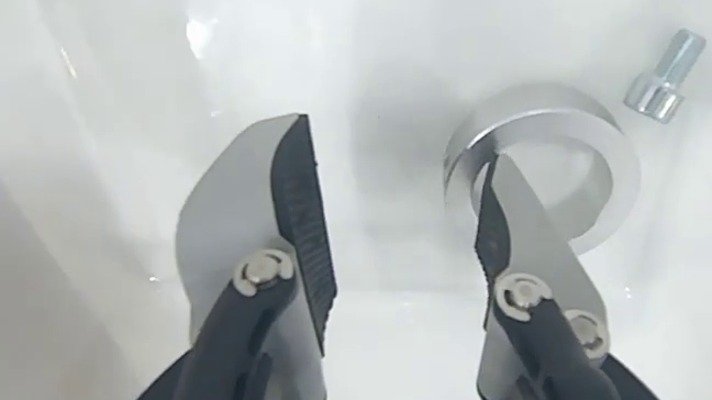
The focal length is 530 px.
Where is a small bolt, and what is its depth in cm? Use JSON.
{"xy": [663, 75], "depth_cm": 13.3}
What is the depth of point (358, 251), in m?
0.171
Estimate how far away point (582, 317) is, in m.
0.089
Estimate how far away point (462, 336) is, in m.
0.190
